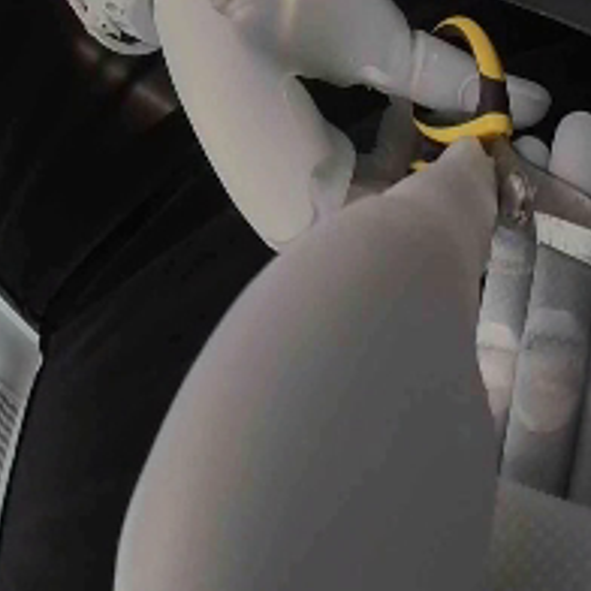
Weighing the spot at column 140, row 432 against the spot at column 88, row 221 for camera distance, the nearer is the spot at column 140, row 432.
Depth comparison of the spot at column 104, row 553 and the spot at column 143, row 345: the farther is the spot at column 143, row 345.
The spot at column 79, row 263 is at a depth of 1.4 m.
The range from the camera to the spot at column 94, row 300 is 1.3 m.
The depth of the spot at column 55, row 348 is 1.4 m.
